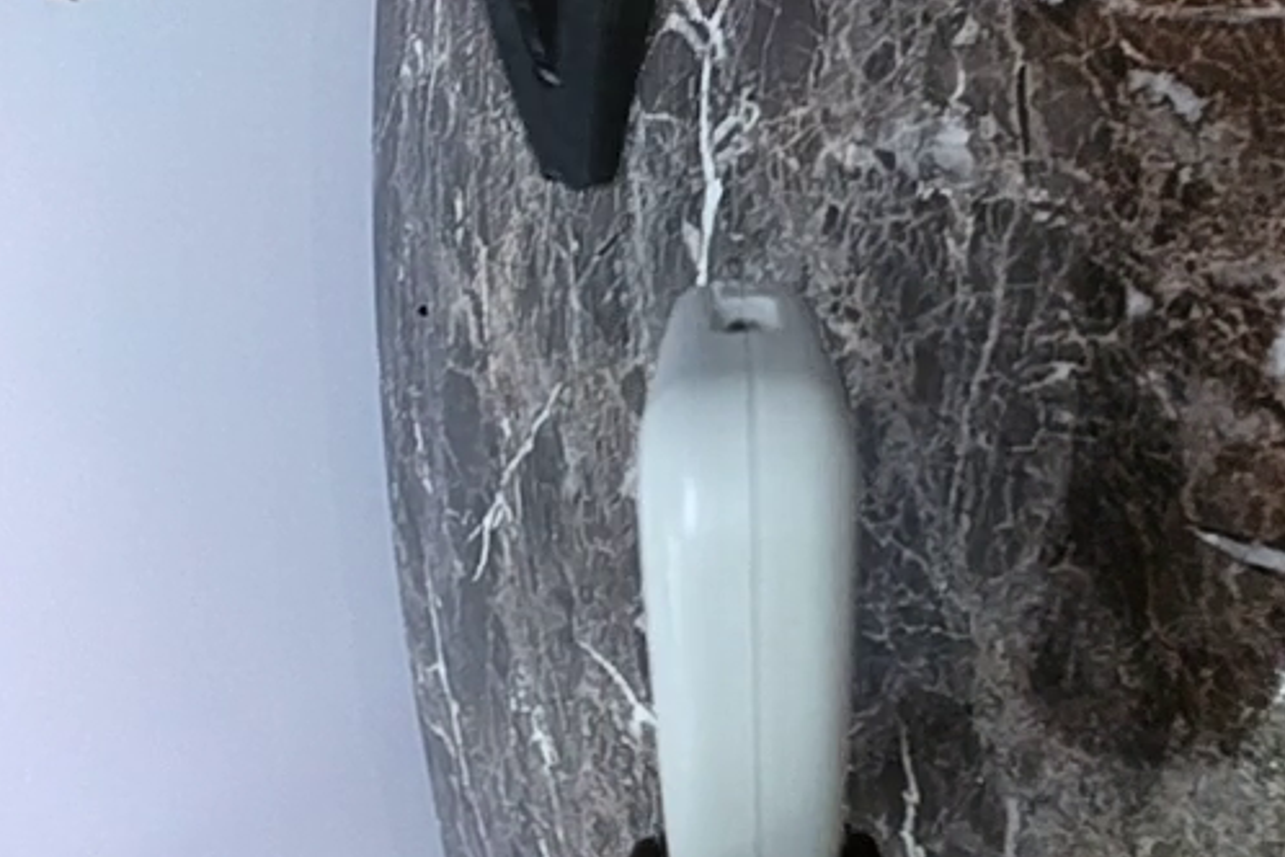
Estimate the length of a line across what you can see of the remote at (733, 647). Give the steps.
True size ~ 1.6 cm
Endpoints: (648, 647), (850, 647)
Size in the image = 850 - 648 = 202 px
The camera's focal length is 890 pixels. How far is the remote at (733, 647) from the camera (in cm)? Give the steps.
Depth = focal length * true size / size in the image = 890 * 1.6 / 202 = 7.0 cm
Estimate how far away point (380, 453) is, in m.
0.602
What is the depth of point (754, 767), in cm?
6.8
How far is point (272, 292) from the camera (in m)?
0.532
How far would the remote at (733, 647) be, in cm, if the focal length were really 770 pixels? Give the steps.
Depth = focal length * true size / size in the image = 770 * 1.6 / 202 = 6.1 cm
